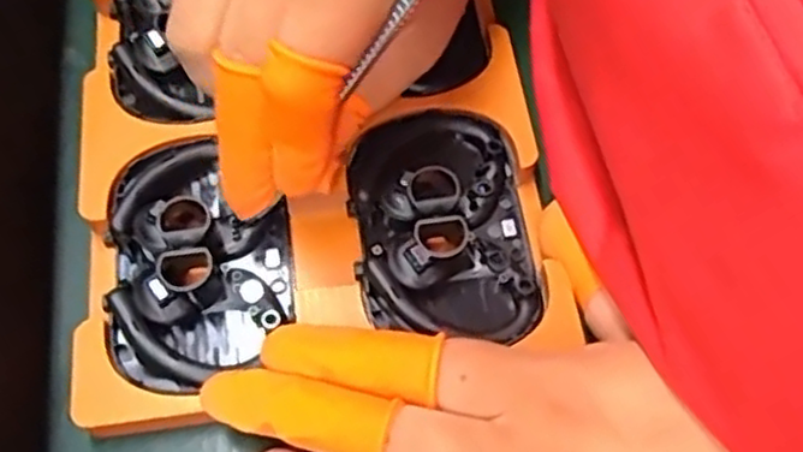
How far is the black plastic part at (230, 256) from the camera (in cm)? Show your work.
Edges: (193, 141), (193, 393)
Actual size ~ 8.2 cm
Apparent size = 393 - 141 = 252 px
Focal length ~ 830 px
Depth = focal length * actual size / apparent size = 830 * 8.2 / 252 = 27.0 cm
